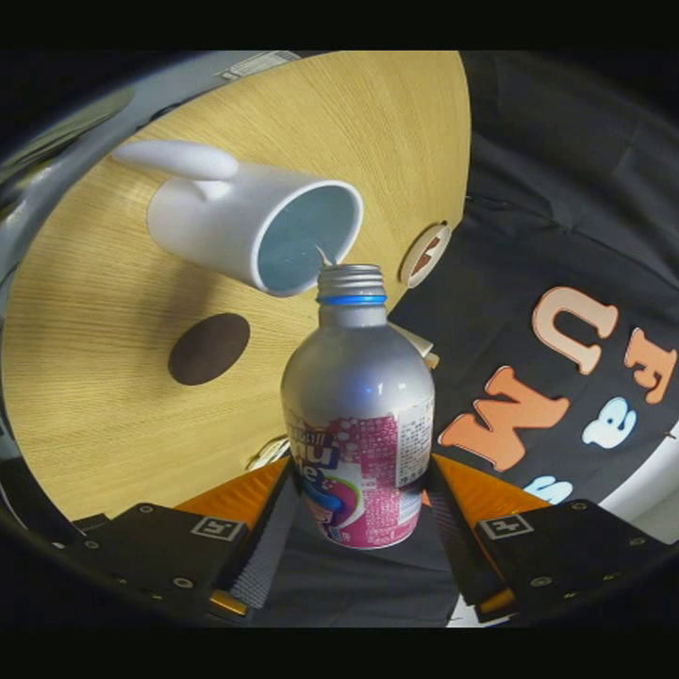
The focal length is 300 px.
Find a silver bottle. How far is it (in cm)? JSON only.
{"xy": [357, 415], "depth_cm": 10.7}
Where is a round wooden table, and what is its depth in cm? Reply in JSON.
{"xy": [110, 415], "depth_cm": 18.7}
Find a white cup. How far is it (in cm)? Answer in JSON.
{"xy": [256, 223], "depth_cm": 12.3}
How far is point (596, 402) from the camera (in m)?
0.726
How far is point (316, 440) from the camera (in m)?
0.114
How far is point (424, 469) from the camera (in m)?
0.129
